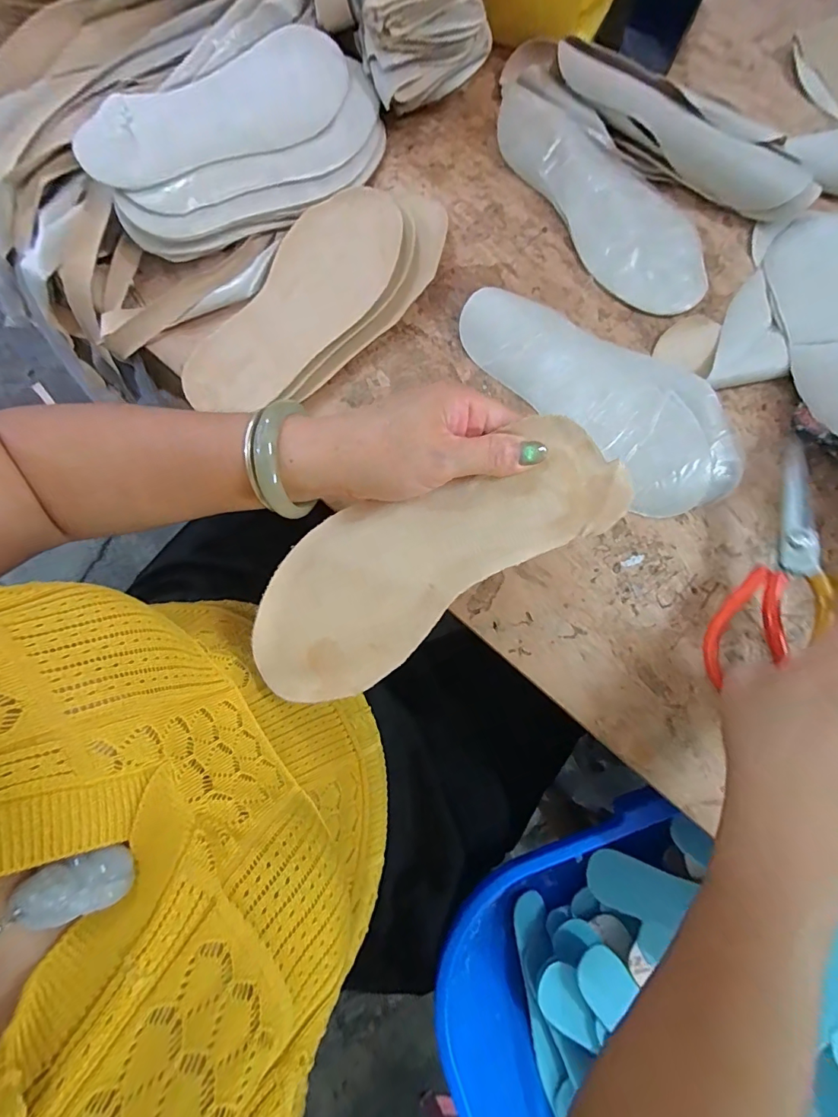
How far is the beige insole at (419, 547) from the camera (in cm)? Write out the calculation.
Edges: (257, 668), (594, 442)
Real size ≈ 24.6 cm
Size in pixels = √((594 - 257)² + (668 - 442)²) = 406 px
Focal length ≈ 460 px
Depth = focal length × real size / size in pixels = 460 × 24.6 / 406 = 27.9 cm
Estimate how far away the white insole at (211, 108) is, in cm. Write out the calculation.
Edges: (83, 170), (347, 63)
Real size ≈ 23.5 cm
Size in pixels = √((347 - 83)² + (170 - 63)²) = 285 px
Depth = focal length × real size / size in pixels = 460 × 23.5 / 285 = 37.9 cm
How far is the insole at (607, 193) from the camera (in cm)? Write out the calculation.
Edges: (501, 99), (701, 300)
Real size ≈ 24.2 cm
Size in pixels = √((701 - 501)² + (300 - 99)²) = 284 px
Depth = focal length × real size / size in pixels = 460 × 24.2 / 284 = 39.2 cm
